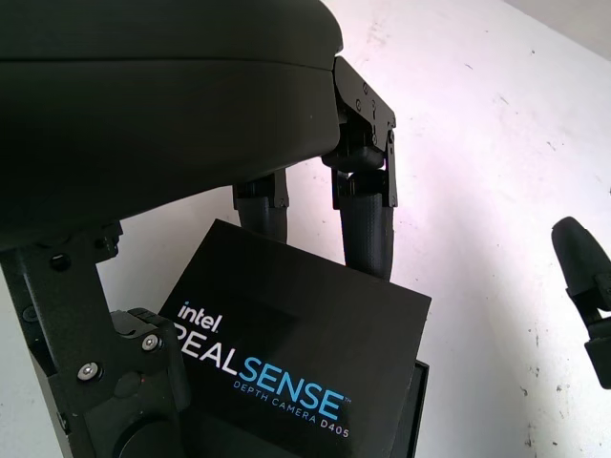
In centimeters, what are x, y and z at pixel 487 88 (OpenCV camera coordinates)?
(17.8, -13.4, 36.3)

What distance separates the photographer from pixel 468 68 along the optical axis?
1.203 ft

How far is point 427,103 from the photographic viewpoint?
331 mm

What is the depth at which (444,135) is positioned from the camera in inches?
12.65

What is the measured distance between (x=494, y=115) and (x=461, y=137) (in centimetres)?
5.4

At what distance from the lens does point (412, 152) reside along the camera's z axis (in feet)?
1.00

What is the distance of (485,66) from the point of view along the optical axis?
37.6 cm

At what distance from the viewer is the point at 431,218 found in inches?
11.17

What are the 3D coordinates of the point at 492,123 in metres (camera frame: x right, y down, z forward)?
(0.173, -0.094, 0.344)

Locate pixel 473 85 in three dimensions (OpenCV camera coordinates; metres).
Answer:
(0.162, -0.135, 0.359)

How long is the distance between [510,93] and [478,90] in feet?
0.13

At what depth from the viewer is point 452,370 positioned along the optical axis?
24.0 cm

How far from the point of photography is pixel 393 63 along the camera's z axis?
33.9 centimetres

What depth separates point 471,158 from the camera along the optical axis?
1.044ft
